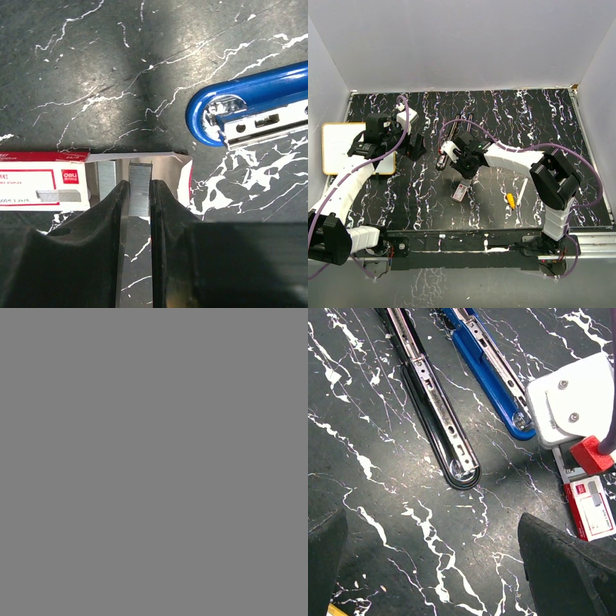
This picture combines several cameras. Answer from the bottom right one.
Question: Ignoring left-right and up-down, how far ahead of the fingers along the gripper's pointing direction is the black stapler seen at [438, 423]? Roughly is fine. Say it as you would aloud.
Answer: Seventeen centimetres.

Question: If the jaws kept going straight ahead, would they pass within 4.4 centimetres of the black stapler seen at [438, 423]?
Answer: No.

